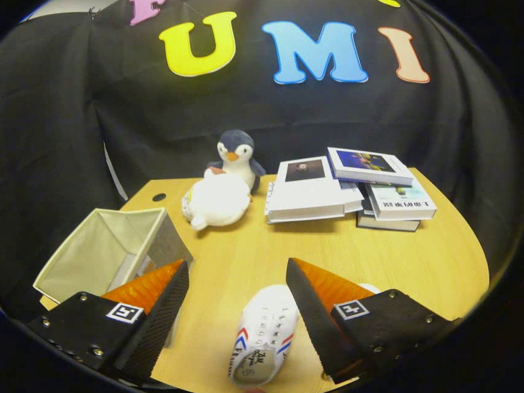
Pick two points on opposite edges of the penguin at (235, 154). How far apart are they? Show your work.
True size ≈ 16.8 cm
Edge pixels: (217, 143), (265, 173)
Apparent size = √((265 - 217)² + (173 - 143)²) = 57 px
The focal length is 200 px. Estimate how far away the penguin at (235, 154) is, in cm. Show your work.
Depth = focal length · true size / apparent size = 200 · 16.8 / 57 = 58.9 cm
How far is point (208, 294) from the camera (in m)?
0.332
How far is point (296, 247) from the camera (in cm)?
40.1
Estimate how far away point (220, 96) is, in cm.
69.0
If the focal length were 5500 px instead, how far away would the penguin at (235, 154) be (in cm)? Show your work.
Depth = focal length · true size / apparent size = 5500 · 16.8 / 57 = 1621.1 cm
